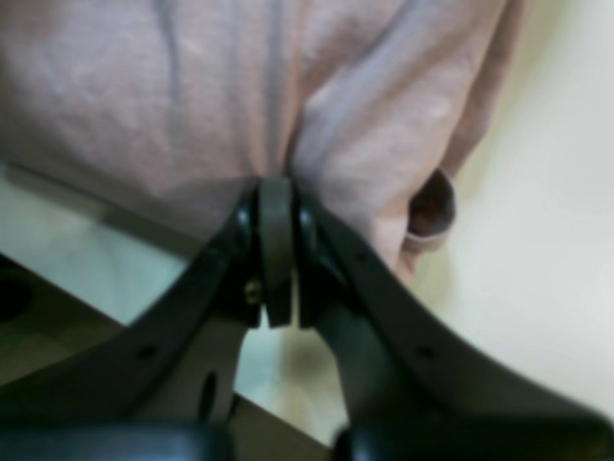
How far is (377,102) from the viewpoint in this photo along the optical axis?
4.37 inches

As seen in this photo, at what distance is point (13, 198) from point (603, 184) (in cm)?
22.4

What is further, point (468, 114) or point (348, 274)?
point (468, 114)

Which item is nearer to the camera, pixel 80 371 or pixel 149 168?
pixel 80 371

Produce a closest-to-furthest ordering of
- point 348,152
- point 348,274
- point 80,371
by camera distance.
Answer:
1. point 80,371
2. point 348,274
3. point 348,152

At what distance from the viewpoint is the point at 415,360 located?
0.184 feet

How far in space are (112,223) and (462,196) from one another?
0.13 meters

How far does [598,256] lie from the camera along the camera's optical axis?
0.12 meters

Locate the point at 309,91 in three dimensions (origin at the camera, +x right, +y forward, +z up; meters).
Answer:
(0.001, 0.119, 0.047)

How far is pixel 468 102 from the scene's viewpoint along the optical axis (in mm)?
128

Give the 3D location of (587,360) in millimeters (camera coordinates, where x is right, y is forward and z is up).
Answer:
(95, 123, -44)

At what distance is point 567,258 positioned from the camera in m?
0.12

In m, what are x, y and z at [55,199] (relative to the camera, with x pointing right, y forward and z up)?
(-0.103, 0.137, 0.013)

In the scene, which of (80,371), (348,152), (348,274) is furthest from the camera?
(348,152)

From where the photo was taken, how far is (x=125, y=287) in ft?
0.44

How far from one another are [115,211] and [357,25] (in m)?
0.11

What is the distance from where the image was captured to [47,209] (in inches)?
5.40

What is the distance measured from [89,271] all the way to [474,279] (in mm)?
146

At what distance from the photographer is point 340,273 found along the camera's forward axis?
8.0cm

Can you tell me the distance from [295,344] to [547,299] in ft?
0.29

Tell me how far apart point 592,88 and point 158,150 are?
0.511ft

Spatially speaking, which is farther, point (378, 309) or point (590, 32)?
point (590, 32)

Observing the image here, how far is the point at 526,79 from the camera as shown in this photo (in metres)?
0.13
